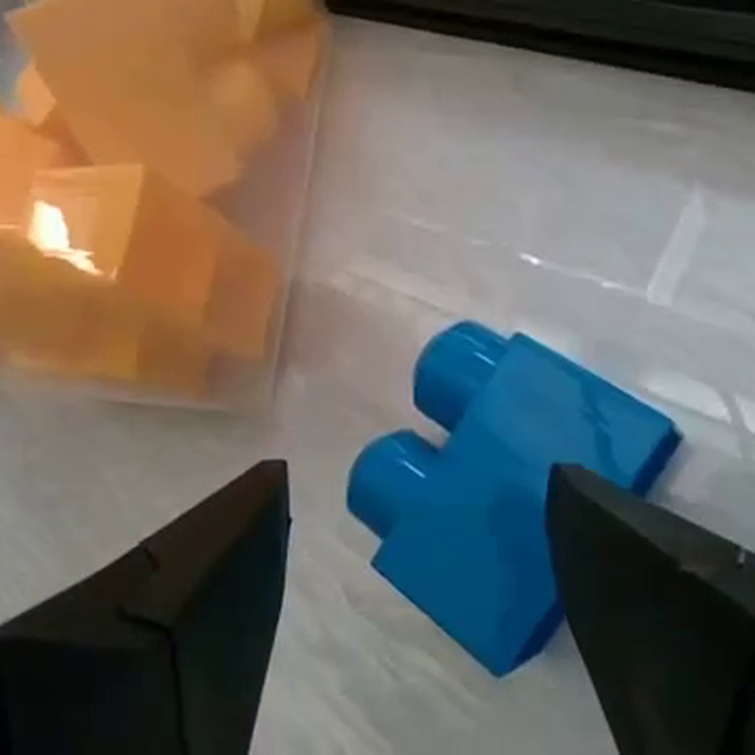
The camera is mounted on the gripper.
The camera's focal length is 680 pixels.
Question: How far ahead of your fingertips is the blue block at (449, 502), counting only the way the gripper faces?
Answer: About 1.5 inches.

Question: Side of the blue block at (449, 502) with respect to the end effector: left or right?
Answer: Right.

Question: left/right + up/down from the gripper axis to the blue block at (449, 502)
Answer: 0.4 inches right, 1.0 inches down.

